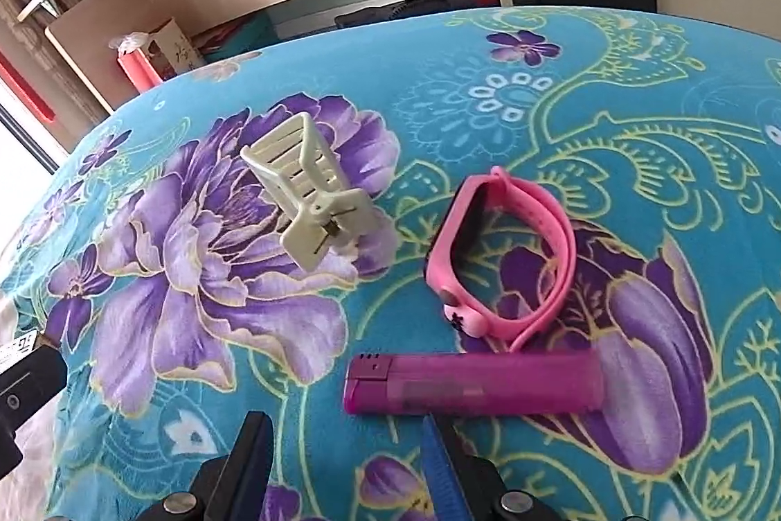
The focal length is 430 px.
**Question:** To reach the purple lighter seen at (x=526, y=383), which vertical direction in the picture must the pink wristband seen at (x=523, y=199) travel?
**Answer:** down

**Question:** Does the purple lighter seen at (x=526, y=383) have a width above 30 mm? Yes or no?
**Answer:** no

